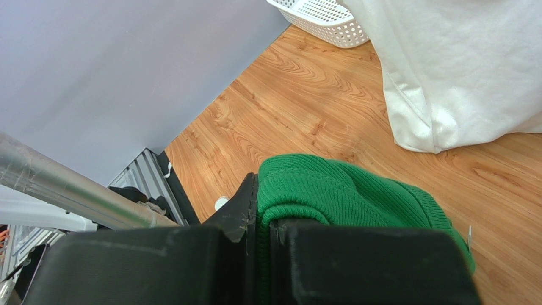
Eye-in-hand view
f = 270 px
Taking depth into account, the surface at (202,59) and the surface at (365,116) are forty-seven centimetres apart.
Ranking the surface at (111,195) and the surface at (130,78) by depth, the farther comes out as the surface at (130,78).
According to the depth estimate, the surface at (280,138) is fifty-four centimetres from the camera.
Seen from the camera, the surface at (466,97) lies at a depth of thirty-one centimetres.
